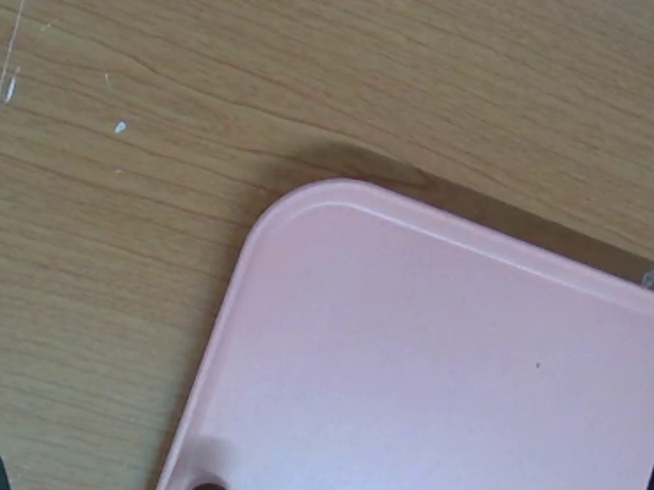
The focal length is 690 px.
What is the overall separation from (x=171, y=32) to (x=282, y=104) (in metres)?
0.043

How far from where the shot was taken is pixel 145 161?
0.753 feet

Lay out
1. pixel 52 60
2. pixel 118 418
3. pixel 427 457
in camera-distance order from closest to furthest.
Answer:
pixel 52 60
pixel 118 418
pixel 427 457

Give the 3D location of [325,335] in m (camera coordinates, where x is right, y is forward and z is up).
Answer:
(-0.001, 0.248, -0.033)

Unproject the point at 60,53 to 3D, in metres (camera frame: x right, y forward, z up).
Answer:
(-0.085, 0.219, 0.061)

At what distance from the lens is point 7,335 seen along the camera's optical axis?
23.2 cm

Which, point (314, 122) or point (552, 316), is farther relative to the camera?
point (552, 316)

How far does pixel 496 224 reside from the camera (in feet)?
0.836

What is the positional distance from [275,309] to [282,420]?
42mm

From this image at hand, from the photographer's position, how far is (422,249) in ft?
0.814

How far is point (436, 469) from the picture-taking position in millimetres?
266

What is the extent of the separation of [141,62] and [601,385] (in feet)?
0.687

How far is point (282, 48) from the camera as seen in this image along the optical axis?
0.231m

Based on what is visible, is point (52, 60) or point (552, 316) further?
point (552, 316)

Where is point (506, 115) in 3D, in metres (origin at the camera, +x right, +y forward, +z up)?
(0.065, 0.248, 0.046)

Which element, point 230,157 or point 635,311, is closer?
point 230,157

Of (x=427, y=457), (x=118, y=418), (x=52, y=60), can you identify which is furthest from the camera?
(x=427, y=457)

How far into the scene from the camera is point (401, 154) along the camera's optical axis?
244mm

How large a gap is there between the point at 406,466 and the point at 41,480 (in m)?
0.133

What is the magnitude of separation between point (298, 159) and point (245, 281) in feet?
0.150

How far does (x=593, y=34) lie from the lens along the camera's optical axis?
0.248 meters

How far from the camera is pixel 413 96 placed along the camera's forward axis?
0.241 metres

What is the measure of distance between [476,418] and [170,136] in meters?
0.154
